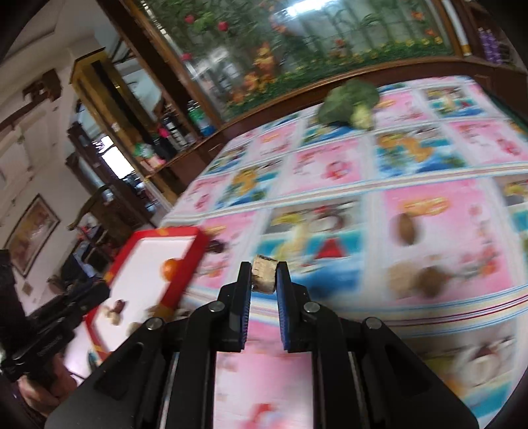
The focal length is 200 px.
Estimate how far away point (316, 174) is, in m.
0.281
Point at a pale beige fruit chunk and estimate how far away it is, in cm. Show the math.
Location: (264, 274)
Opposite edges: (262, 293), (265, 256)
Size in pixels = sqrt((265 - 262)^2 + (293 - 256)^2) = 37 px
Physical size ≈ 2.3 cm
Distance = focal length * physical size / size in pixels = 200 * 2.3 / 37 = 12.4 cm
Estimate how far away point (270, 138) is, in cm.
48.9
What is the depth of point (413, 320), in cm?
9.7
